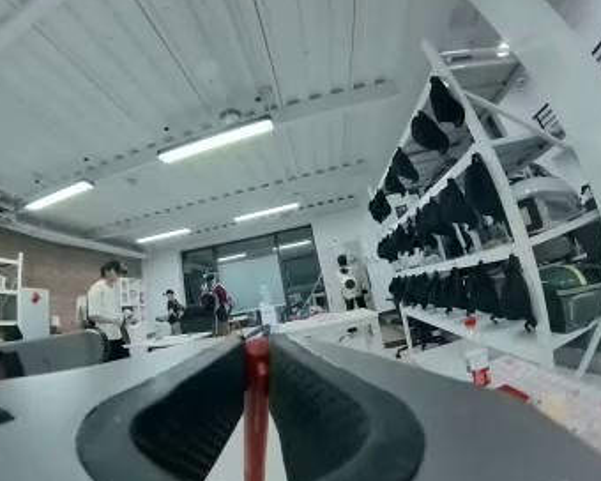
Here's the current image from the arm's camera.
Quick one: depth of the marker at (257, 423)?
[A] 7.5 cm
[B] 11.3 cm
[B]
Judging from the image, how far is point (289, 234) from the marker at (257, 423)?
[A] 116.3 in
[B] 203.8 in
[B]
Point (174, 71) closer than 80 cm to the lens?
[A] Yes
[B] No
[B]
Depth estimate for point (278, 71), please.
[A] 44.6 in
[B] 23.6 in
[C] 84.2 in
[C]
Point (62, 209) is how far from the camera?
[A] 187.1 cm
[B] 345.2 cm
[B]
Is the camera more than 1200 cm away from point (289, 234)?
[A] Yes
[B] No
[B]
